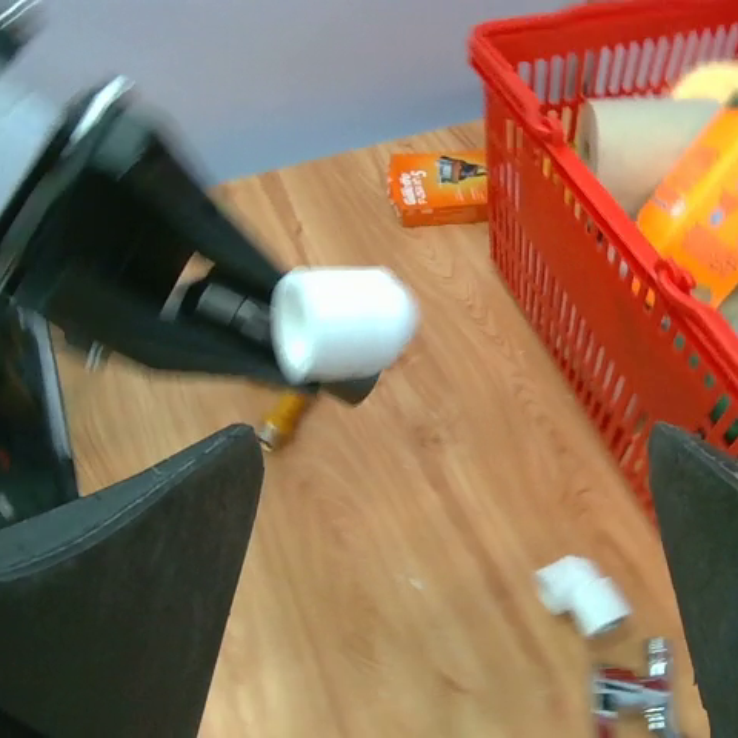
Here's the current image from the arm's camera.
To avoid the red basket seen at (657,362), the gripper should sidestep left.
The vertical direction in the picture that takes the red basket seen at (657,362) to the white elbow fitting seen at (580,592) is down.
Looking at the gripper, you'd find the white elbow fitting off to the right in this shot.
